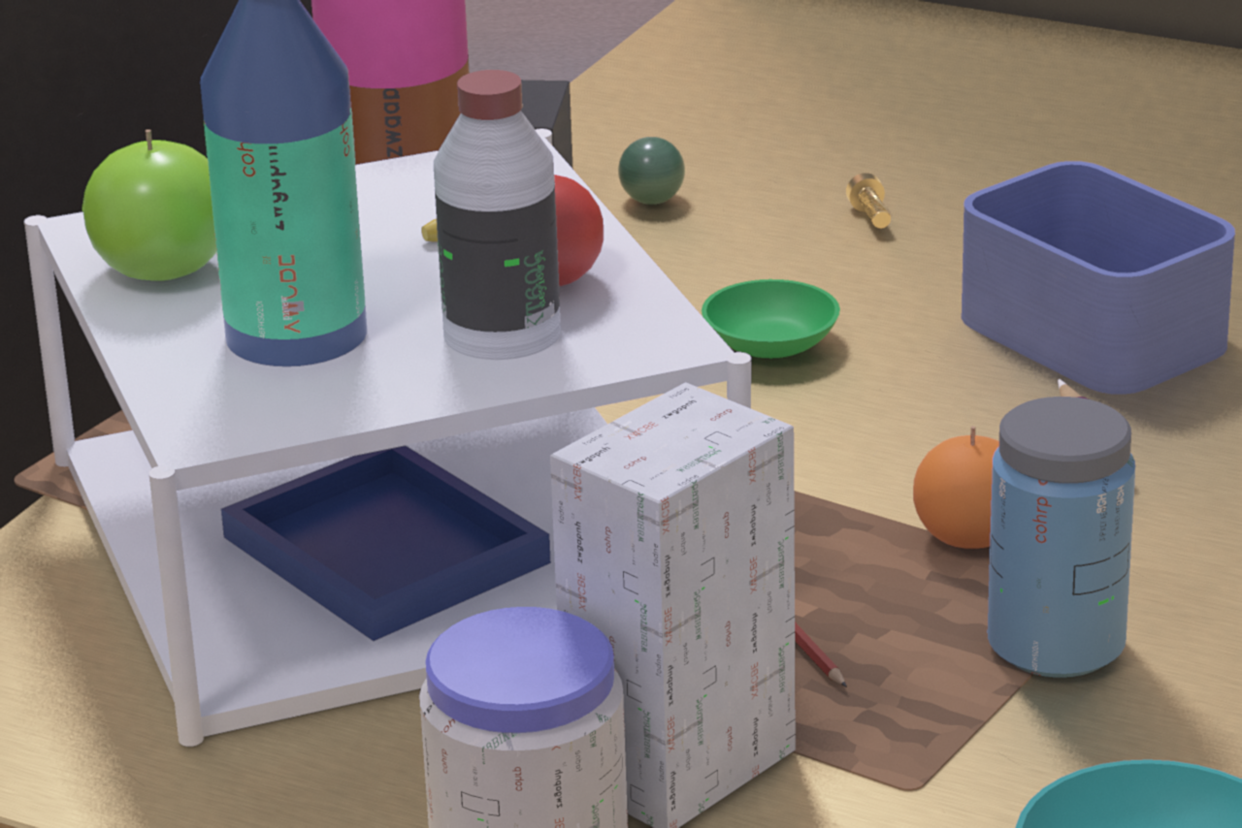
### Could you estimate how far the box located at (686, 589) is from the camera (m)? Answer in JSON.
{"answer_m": 1.42}

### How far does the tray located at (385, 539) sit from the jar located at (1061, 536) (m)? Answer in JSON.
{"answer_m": 0.36}

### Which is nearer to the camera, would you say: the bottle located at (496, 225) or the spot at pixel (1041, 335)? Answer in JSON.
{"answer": "bottle located at (496, 225)"}

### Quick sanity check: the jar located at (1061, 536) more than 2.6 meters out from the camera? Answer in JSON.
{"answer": false}

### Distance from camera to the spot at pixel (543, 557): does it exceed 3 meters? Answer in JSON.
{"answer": false}

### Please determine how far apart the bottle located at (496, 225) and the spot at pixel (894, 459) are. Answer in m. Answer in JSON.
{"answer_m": 0.34}

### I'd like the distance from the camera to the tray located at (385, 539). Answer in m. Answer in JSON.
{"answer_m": 1.68}

